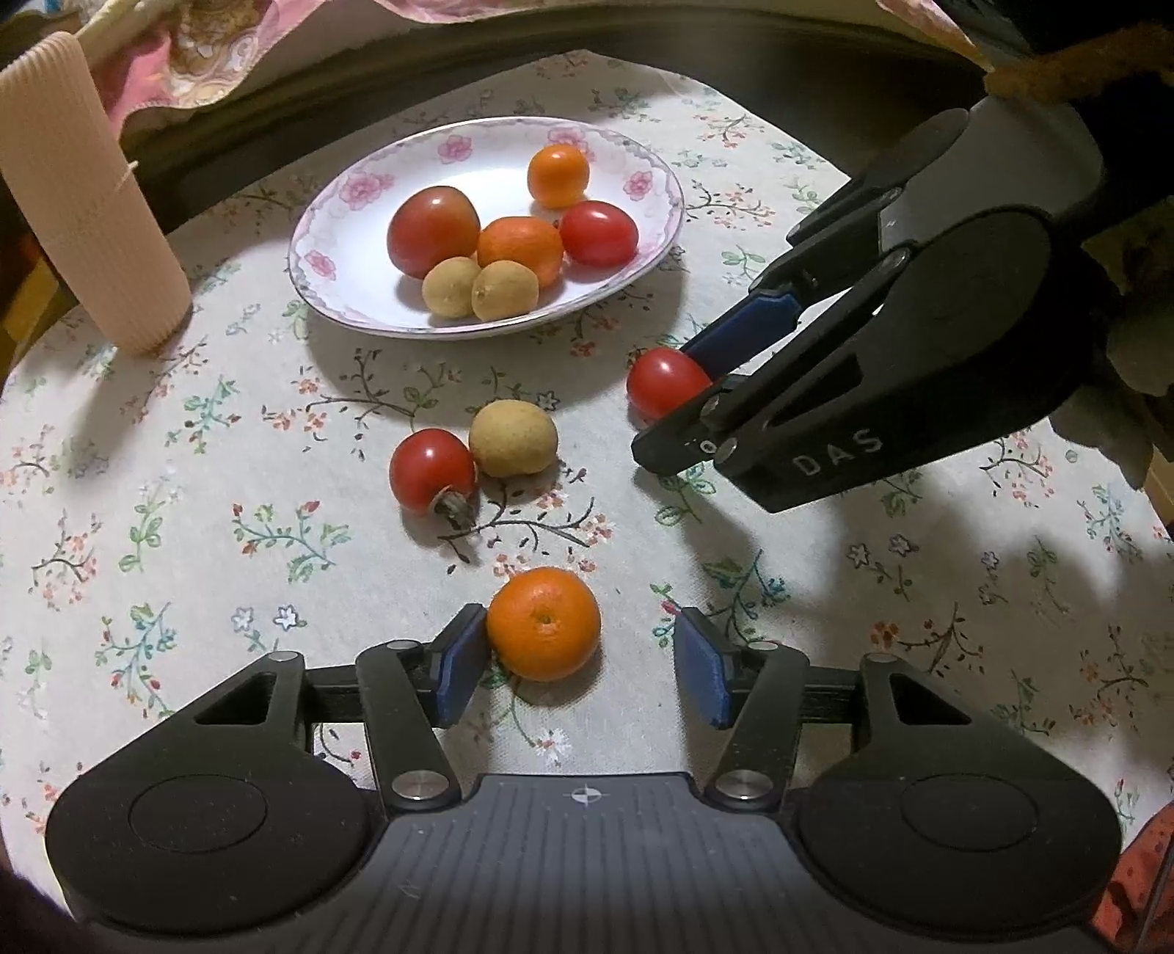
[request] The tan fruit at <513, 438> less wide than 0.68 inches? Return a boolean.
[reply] false
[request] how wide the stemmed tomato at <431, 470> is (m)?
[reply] About 0.028 metres across.
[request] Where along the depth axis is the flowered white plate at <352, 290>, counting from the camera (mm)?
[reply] Depth: 217 millimetres.
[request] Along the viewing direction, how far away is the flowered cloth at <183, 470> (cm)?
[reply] 18.7 centimetres, roughly.
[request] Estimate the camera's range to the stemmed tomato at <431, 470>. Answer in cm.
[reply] 16.3 centimetres from the camera.
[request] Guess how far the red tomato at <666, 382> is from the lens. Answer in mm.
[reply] I'd estimate 182 millimetres.
